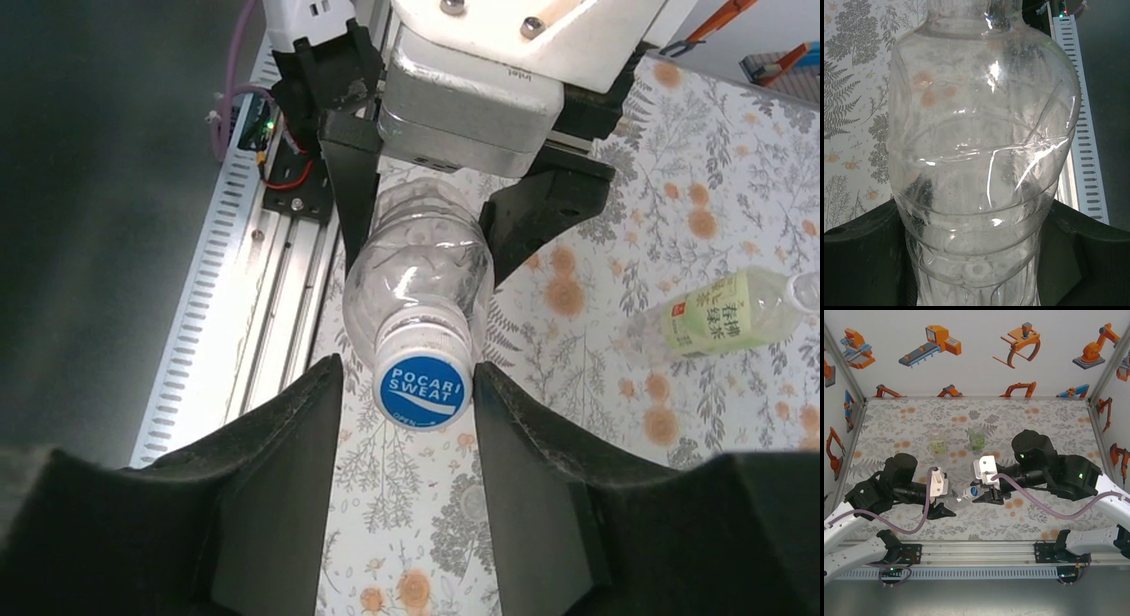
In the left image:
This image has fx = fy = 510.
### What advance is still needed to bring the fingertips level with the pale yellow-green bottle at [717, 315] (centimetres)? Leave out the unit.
18.8

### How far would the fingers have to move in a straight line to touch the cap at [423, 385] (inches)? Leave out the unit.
0.3

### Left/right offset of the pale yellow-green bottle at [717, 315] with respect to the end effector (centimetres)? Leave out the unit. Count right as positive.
26.0

